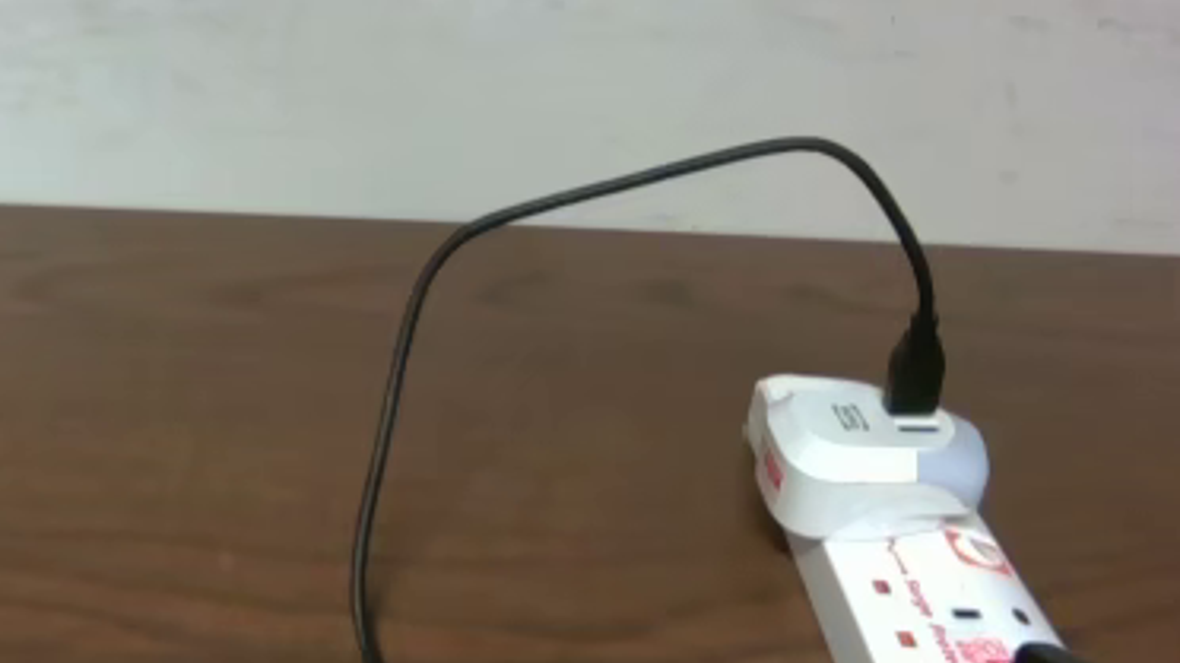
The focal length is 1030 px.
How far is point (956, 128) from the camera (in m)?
0.592
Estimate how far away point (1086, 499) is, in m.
0.401
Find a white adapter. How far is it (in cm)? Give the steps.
Pixel: (867, 474)
Opposite edges: (831, 646), (1016, 571)
Size in the image = √((1016 - 831)² + (646 - 571)²) = 200 px
True size ≈ 6.6 cm
Distance = focal length × true size / size in the image = 1030 × 6.6 / 200 = 34.0 cm
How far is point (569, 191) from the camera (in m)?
0.599
